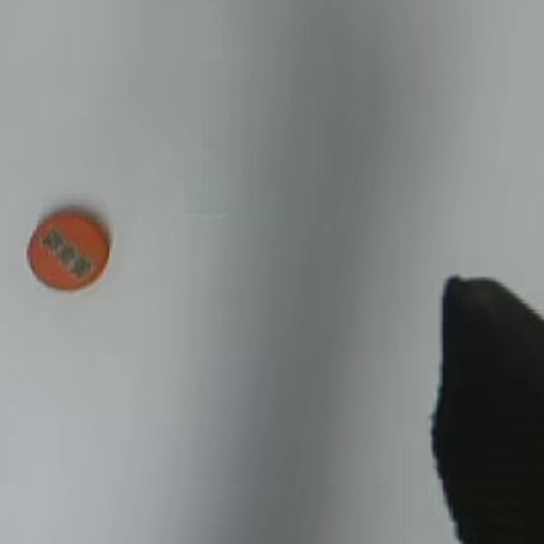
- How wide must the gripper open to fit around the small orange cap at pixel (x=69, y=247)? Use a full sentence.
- Measured across, the small orange cap at pixel (x=69, y=247) comes to 2.9 cm.
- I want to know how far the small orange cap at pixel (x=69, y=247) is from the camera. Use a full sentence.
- The range from the camera to the small orange cap at pixel (x=69, y=247) is 35.5 cm.
